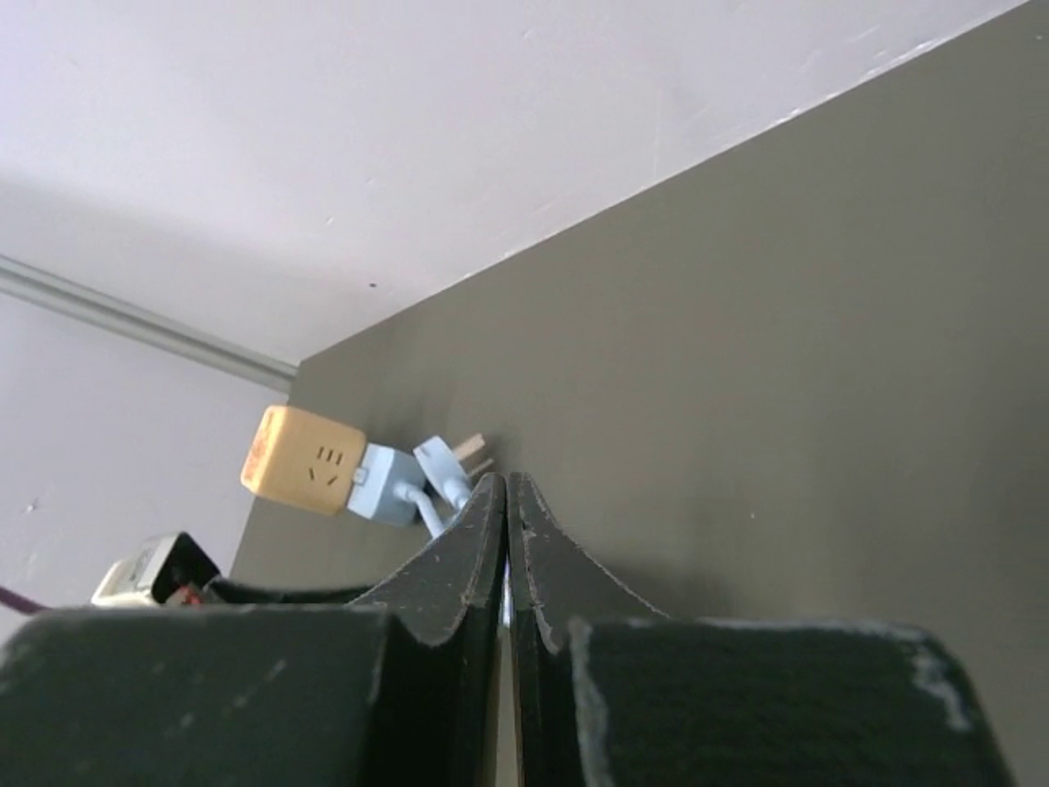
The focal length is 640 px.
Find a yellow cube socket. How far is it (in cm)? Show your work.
Position in the image: (304, 458)
Edges: (253, 444), (351, 476)
Apparent span = √((351 - 253)² + (476 - 444)²) = 103 px
Actual span ≈ 6.0 cm
Distance from the camera = focal length · actual span / apparent span = 640 · 6.0 / 103 = 37.3 cm
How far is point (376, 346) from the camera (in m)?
0.574
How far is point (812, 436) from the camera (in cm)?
20.6
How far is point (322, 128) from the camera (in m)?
0.343
